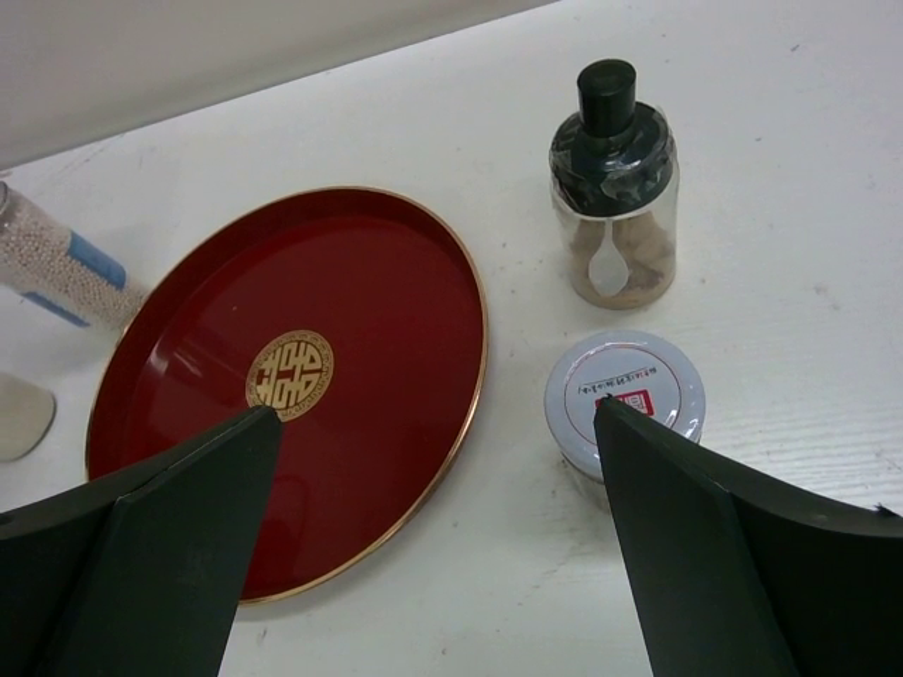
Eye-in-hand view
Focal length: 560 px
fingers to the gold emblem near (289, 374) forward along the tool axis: 0.15 metres
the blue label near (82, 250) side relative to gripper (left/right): Left
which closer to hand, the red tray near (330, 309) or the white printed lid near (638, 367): The white printed lid
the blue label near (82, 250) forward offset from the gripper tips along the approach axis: 0.23 metres
